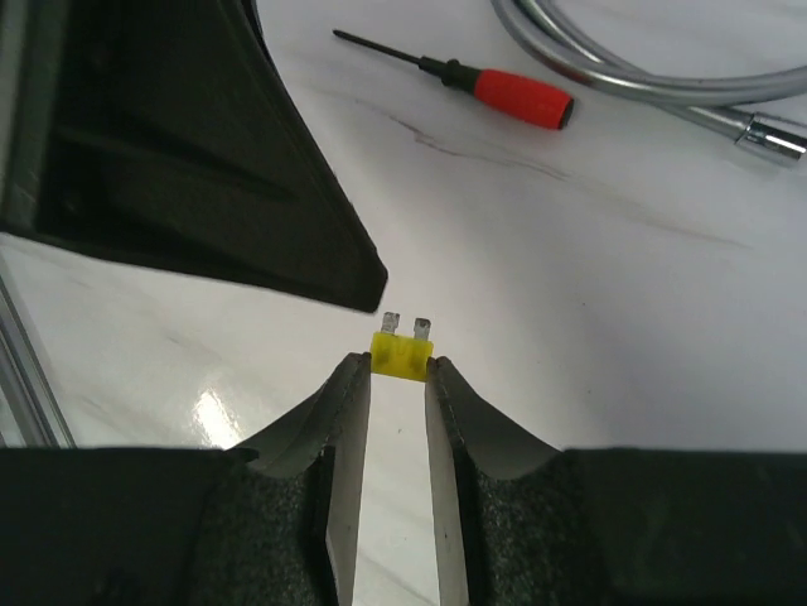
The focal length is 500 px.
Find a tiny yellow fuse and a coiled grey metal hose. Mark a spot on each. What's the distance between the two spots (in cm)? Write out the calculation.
Tiny yellow fuse: pixel (399, 356), depth ≈ 14.8 cm
Coiled grey metal hose: pixel (539, 25), depth ≈ 29.5 cm
Difference across the image ≈ 20.1 cm
Depth difference = 29.5 − 14.8 = 14.7 cm
Straight-line distance = √(difference across the image² + depth difference²) = √(20.1² + 14.7²) = 24.9 cm
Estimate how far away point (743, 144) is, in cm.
27.1
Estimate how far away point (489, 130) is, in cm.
30.0
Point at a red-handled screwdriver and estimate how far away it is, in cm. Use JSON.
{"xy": [527, 100], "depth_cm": 28.0}
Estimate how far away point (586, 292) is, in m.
0.271
